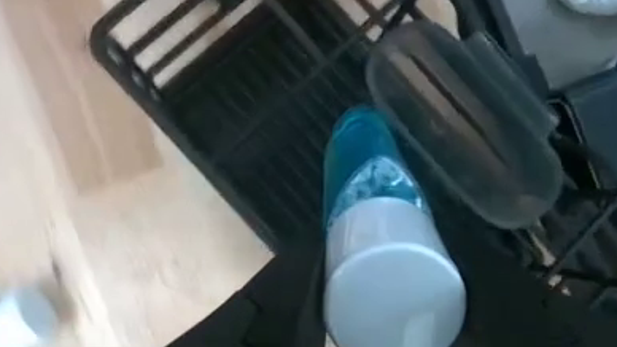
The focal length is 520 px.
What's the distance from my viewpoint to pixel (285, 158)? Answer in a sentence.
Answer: Measured from the camera, pixel (285, 158) is 20.6 centimetres away.
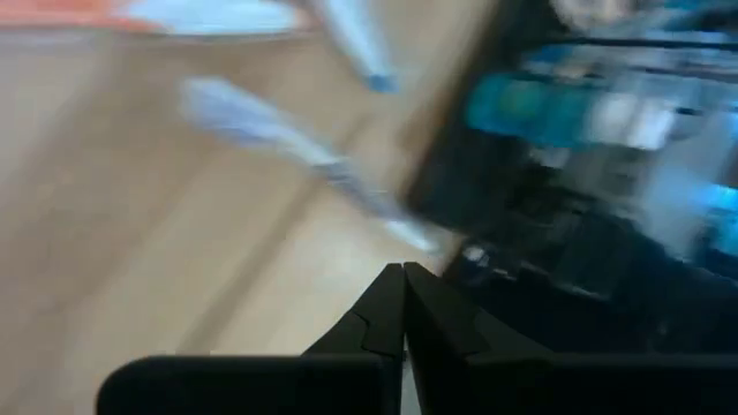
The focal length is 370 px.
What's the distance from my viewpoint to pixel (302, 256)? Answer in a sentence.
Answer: Measured from the camera, pixel (302, 256) is 20.0 centimetres away.
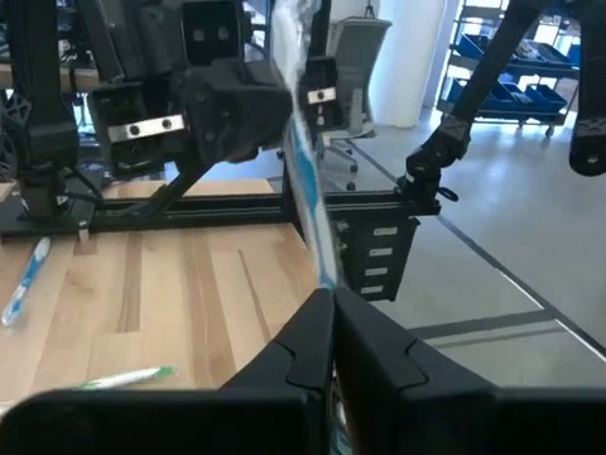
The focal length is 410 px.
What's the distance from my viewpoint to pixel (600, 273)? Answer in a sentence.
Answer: Measured from the camera, pixel (600, 273) is 234.3 centimetres away.
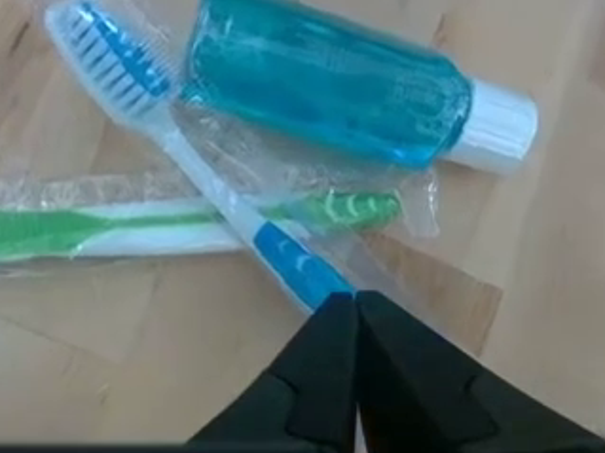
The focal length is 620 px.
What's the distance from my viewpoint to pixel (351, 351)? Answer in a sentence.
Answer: Measured from the camera, pixel (351, 351) is 8.1 centimetres away.
